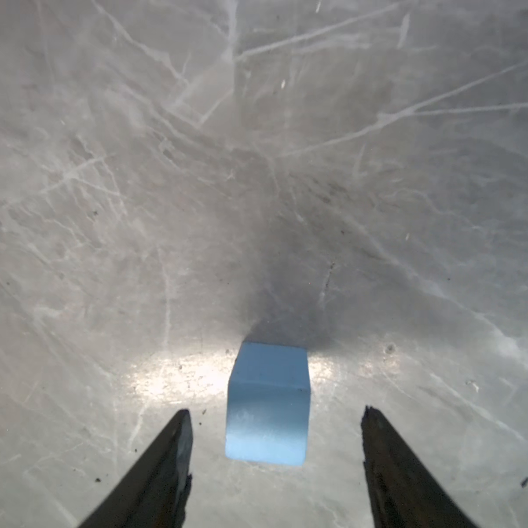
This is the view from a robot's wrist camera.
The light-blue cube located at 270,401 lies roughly 0.010 m from the fingertips.
